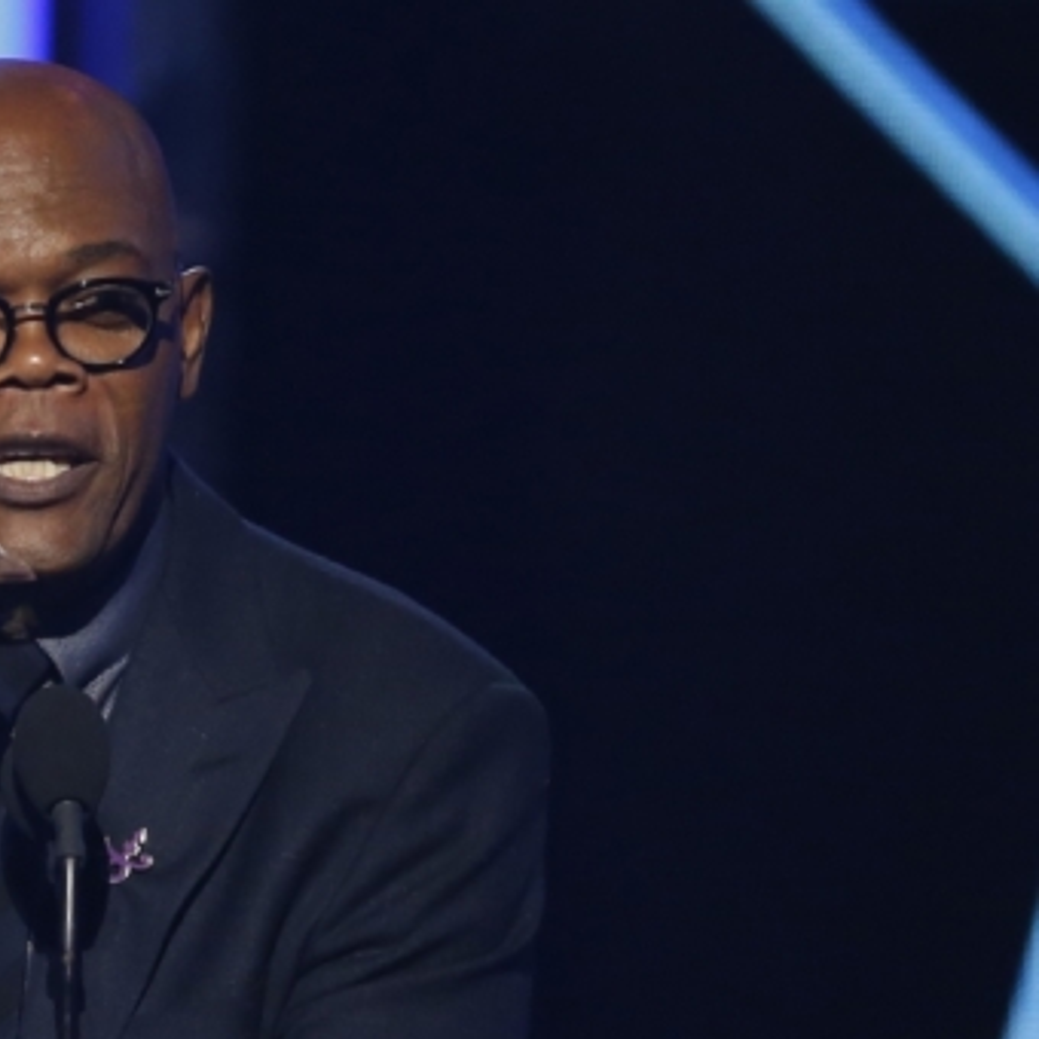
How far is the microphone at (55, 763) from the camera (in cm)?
1091.2
